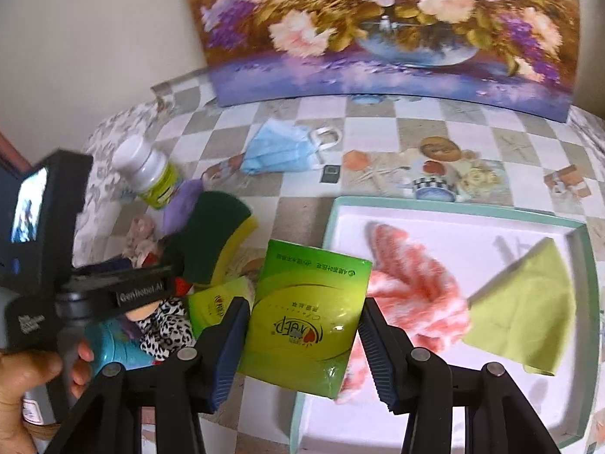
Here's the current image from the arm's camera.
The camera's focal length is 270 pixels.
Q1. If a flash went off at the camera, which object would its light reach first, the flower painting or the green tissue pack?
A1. the green tissue pack

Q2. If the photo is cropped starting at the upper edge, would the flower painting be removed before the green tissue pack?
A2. yes

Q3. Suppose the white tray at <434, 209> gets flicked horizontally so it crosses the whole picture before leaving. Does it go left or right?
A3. left

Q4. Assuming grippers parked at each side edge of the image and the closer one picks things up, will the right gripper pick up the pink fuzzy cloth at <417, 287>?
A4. yes

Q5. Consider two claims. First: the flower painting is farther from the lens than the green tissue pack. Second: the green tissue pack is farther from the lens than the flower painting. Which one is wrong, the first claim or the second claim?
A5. the second claim

